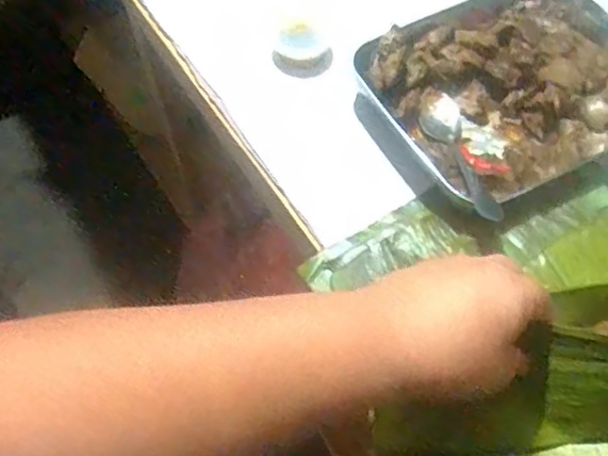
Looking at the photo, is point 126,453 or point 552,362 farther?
point 552,362

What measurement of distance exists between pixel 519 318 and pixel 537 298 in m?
0.02

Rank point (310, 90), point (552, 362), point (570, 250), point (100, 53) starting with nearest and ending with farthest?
point (552, 362), point (570, 250), point (310, 90), point (100, 53)

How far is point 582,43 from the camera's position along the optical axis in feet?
1.89

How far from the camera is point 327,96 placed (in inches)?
31.72

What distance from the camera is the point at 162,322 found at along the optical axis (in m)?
0.29

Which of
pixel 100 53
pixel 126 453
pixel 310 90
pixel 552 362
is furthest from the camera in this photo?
pixel 100 53

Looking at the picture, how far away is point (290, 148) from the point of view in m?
0.81

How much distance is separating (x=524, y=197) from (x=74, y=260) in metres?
1.71

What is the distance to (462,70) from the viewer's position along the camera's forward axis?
57.1 cm

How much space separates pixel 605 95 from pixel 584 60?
44mm

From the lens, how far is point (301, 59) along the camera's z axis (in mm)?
593

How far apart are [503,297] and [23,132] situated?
1719 mm

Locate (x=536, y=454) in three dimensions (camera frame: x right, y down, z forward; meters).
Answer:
(0.149, 0.146, 0.401)

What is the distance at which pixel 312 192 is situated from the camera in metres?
0.79

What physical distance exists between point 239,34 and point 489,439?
1.885ft

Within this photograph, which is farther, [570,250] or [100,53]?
[100,53]

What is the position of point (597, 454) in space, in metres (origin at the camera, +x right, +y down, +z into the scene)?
(0.189, 0.146, 0.400)

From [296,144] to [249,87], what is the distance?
0.09 metres

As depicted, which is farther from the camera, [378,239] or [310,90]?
[310,90]

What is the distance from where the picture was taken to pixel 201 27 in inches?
30.65

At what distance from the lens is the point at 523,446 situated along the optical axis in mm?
404

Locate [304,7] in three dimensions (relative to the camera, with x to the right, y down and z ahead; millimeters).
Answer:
(0, -273, 788)
